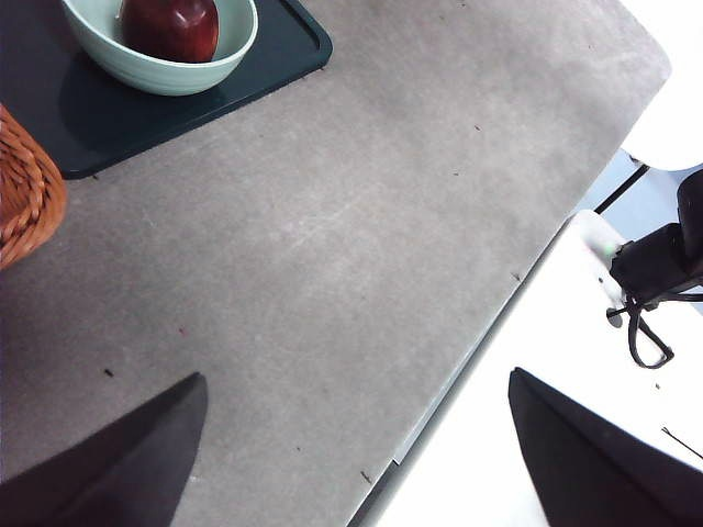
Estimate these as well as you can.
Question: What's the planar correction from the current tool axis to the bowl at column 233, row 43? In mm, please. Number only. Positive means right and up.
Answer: -91, 94

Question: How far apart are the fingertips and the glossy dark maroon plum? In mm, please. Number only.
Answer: 284

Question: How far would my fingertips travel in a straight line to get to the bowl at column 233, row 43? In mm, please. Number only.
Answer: 313

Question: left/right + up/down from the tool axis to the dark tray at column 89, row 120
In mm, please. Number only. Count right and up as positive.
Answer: -173, 45

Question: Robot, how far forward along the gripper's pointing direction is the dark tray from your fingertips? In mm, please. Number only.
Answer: 226

